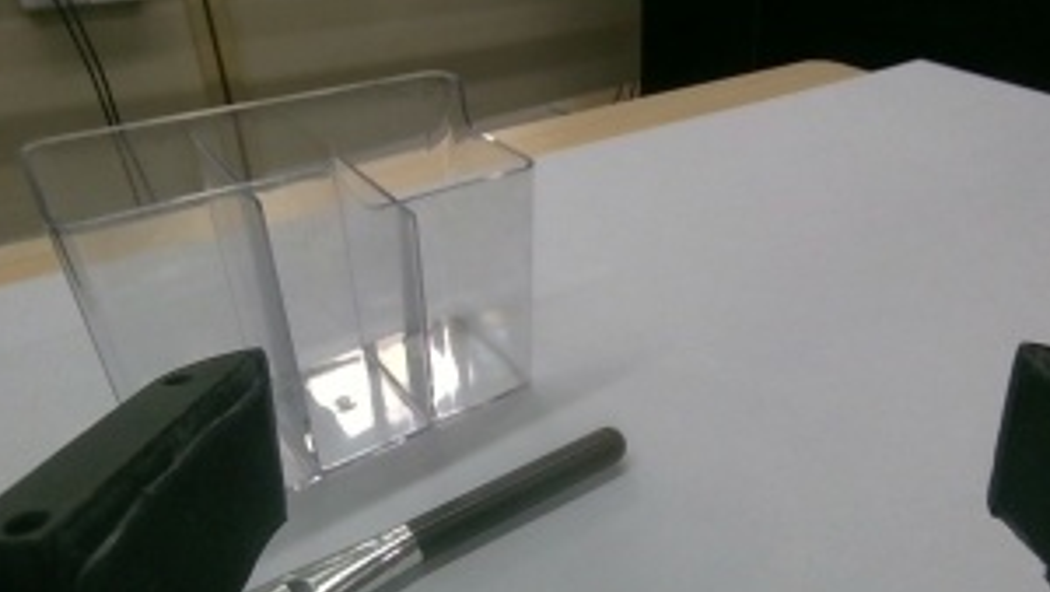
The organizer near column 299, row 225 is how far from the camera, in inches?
Its depth is about 7.6 inches.
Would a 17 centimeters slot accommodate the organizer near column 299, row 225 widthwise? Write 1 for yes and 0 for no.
1
